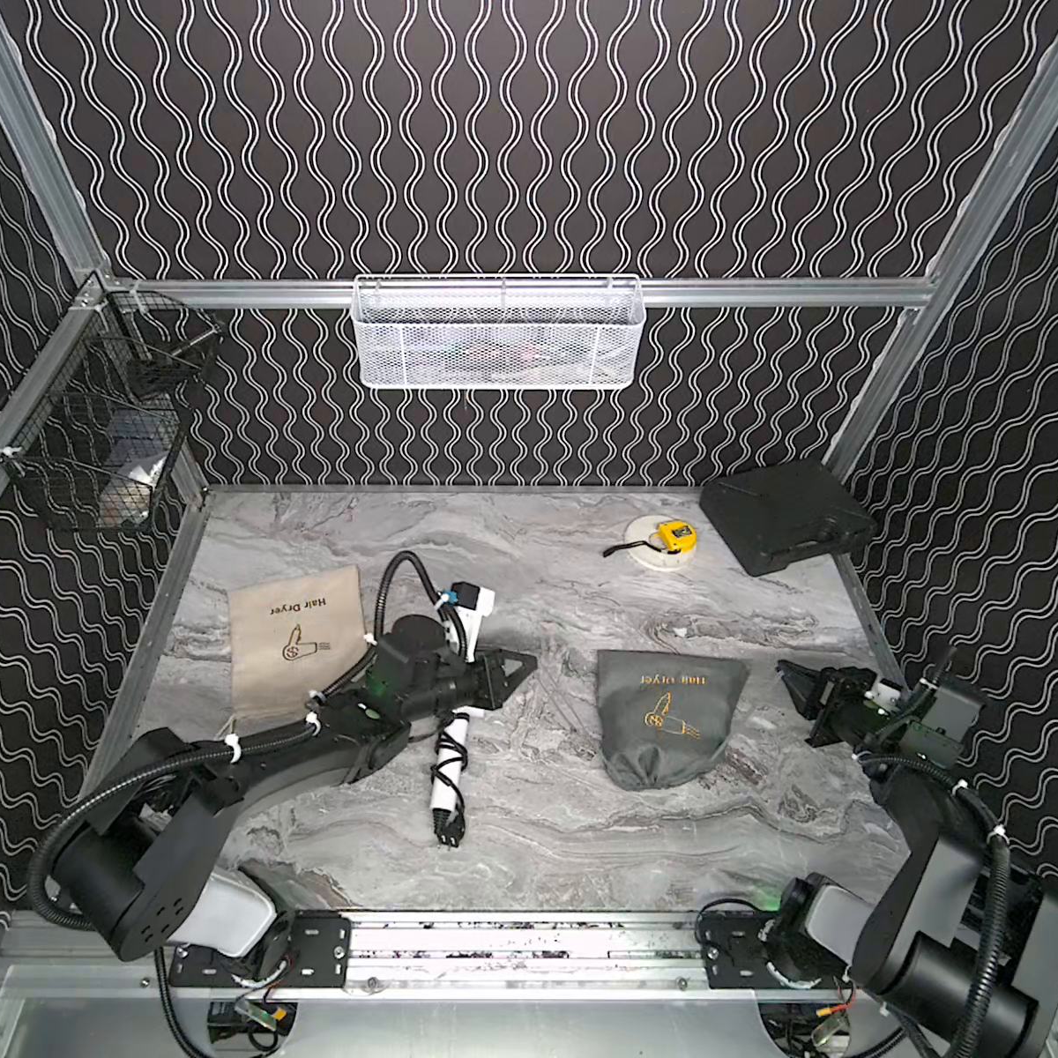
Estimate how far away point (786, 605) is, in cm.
107.0
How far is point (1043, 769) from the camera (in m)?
0.763
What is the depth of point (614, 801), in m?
0.874
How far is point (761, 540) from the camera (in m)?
1.084
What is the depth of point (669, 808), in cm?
86.7
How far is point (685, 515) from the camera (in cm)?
119.3
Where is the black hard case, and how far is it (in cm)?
(808, 508), 114.3 cm
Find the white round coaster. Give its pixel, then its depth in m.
(644, 528), 1.168 m
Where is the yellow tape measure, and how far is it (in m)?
(679, 536), 1.128 m
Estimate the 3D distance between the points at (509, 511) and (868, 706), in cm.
65.0
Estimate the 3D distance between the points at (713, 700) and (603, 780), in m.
0.187
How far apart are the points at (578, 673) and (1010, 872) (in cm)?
58.0
